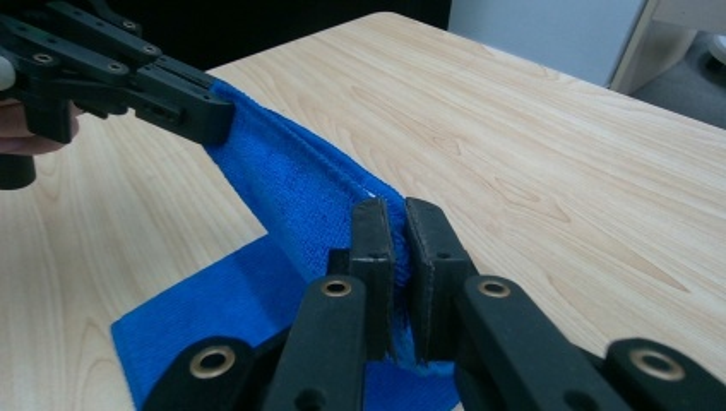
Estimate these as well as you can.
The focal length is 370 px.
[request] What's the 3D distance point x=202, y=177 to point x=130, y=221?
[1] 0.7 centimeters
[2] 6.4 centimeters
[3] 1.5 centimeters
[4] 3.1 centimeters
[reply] 2
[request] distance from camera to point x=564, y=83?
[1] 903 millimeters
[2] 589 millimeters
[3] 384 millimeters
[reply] 3
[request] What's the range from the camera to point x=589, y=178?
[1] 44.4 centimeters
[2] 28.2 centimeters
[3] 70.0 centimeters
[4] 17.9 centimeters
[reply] 2
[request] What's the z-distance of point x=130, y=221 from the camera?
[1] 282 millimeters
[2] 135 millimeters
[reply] 1
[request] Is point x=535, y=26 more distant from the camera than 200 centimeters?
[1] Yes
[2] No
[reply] 2
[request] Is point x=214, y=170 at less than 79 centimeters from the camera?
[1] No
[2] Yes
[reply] 2
